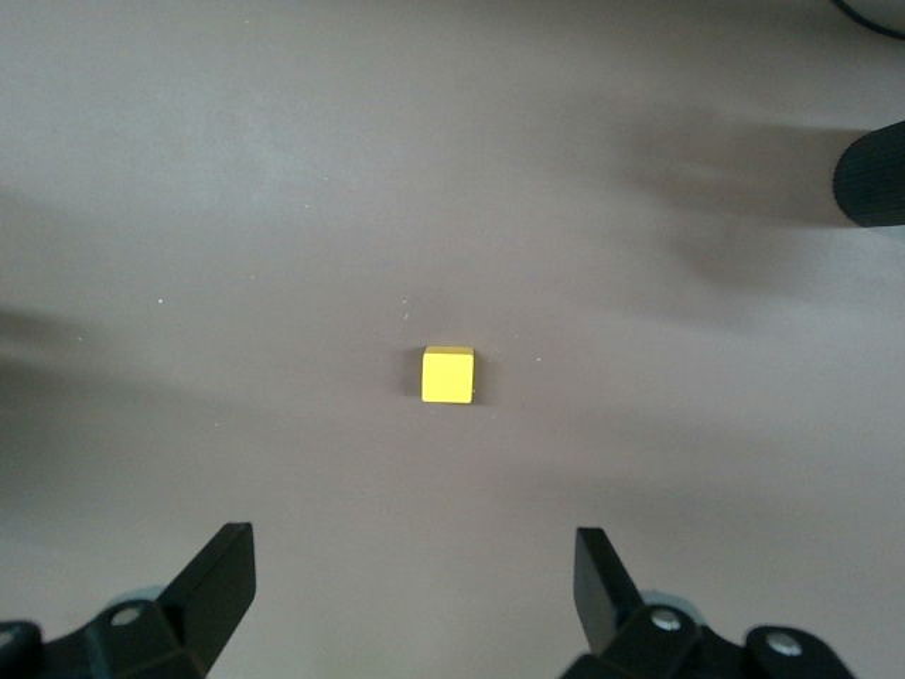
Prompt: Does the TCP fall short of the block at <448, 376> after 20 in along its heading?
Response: No.

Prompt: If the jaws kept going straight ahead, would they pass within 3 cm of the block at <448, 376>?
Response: Yes.

